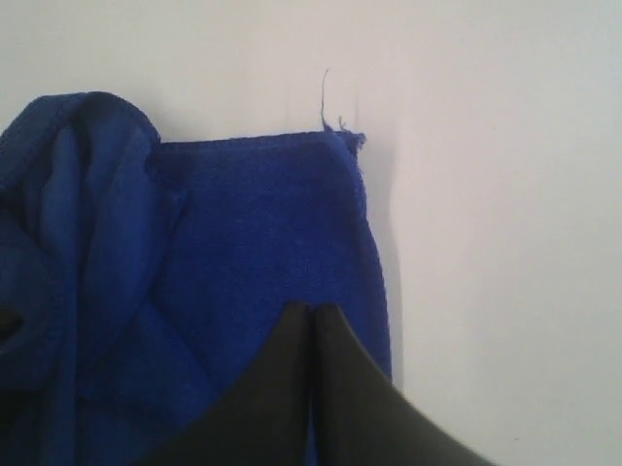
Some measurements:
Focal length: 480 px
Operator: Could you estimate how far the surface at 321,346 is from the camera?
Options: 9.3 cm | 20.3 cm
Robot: 9.3 cm
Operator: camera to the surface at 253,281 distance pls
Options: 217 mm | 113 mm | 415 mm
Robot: 217 mm
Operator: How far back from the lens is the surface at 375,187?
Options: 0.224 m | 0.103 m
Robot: 0.224 m
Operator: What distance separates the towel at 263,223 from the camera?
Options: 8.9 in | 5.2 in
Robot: 8.9 in
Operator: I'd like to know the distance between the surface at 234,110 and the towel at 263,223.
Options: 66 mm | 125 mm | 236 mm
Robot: 66 mm
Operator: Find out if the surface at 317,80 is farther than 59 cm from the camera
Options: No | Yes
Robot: No
